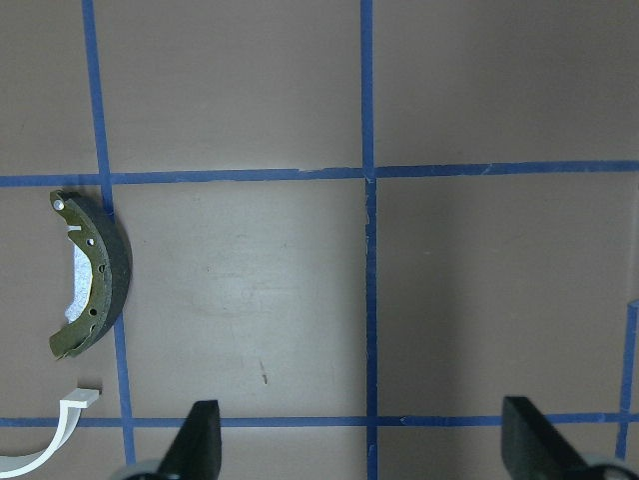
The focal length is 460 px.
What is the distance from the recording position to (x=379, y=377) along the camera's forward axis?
0.444 meters

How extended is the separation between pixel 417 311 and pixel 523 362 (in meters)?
0.112

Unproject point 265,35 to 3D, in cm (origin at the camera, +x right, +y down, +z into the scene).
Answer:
(-4.9, -17.7, 39.8)

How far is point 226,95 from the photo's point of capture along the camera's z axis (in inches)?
16.03

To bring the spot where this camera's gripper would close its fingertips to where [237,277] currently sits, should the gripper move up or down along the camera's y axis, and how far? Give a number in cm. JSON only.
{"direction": "up", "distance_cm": 2.4}

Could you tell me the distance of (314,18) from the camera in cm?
39.4

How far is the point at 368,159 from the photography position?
41.2cm

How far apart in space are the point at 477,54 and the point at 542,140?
9.4cm

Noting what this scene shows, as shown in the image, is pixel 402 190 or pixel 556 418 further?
pixel 556 418

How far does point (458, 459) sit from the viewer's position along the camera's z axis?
45.4 centimetres

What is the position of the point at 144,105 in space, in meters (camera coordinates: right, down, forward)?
(-0.158, -0.121, 0.411)

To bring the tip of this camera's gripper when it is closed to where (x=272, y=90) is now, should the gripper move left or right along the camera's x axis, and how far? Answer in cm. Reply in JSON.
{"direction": "left", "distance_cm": 5.6}

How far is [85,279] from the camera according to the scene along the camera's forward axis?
0.424 metres

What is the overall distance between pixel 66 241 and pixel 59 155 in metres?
0.079

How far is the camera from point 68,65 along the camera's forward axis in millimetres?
407

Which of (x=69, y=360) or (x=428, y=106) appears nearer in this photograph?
(x=428, y=106)

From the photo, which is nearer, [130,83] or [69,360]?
[130,83]

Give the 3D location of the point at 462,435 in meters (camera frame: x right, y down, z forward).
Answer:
(0.137, 0.188, 0.450)

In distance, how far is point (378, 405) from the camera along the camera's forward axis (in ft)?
1.471

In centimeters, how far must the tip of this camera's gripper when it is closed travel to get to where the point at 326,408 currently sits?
30.9

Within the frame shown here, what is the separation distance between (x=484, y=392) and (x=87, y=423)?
1.285ft

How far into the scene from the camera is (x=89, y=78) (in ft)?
1.340

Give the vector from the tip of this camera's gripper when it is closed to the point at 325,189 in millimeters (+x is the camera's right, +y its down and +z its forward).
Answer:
(-9, -105, 257)

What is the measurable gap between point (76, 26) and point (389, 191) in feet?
1.016

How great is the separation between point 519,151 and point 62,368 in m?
0.476
